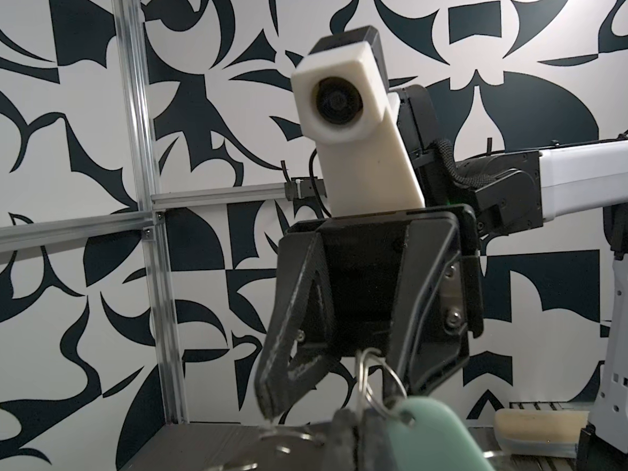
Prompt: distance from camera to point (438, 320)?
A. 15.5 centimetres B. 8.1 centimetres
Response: A.

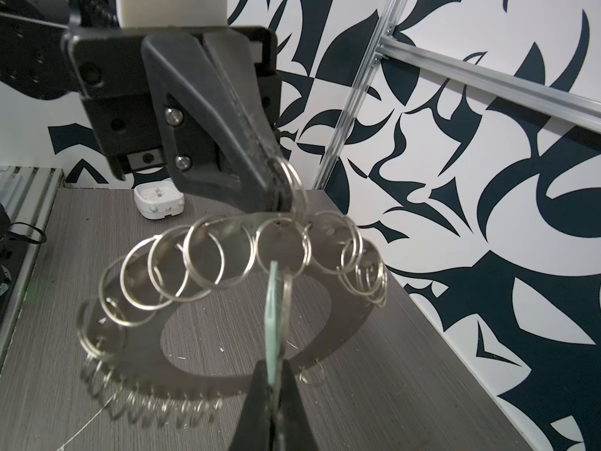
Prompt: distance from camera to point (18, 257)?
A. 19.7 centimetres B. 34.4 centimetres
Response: B.

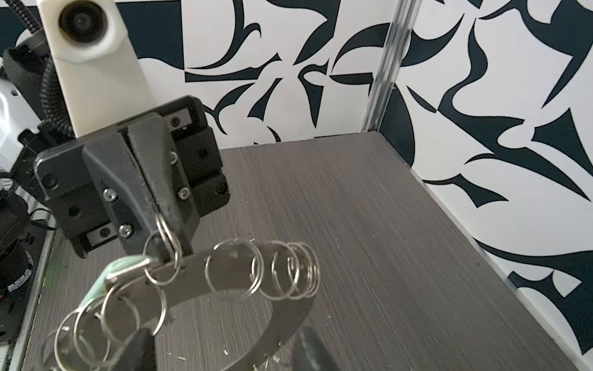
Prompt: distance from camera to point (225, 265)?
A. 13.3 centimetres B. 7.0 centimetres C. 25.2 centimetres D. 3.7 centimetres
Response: A.

